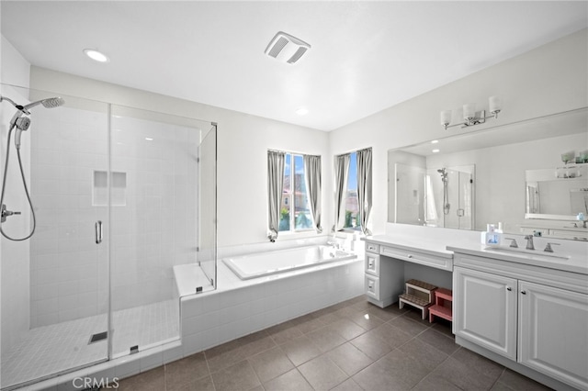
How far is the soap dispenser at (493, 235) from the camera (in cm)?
202.9
